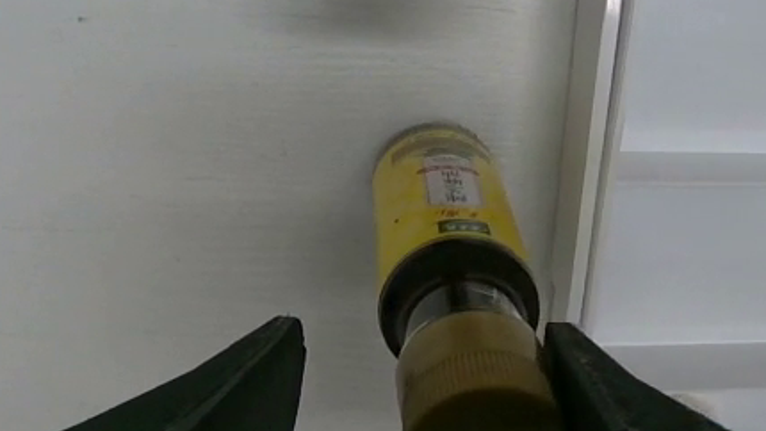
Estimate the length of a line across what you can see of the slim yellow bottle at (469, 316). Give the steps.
Physical size: about 3.6 cm
Endpoints: (384, 333), (538, 304)
Apparent size = sqrt((538 - 384)^2 + (333 - 304)^2) = 157 px
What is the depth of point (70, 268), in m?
0.255
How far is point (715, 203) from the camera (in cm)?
25.7
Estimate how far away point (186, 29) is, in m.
0.225
